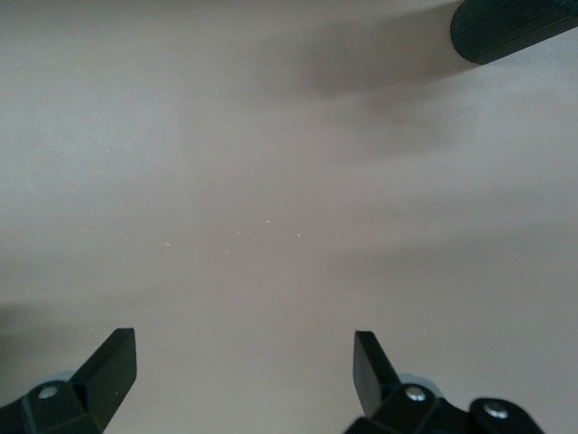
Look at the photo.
> How far must the jaws travel forward to reach the level of the dark ribbed cylinder?
Depth-wise, along the approach, the dark ribbed cylinder lies in front of the fingers by 236 mm.
> On the wrist camera, does the arm need to shift up or down to be pointed dead at the dark ribbed cylinder?
Per the wrist feed, pointing the jaws at the dark ribbed cylinder needs a move up.
> In which lateral direction, left or right, does the dark ribbed cylinder sit relative to the gripper?
In the photo, the dark ribbed cylinder is found to the right of the gripper.
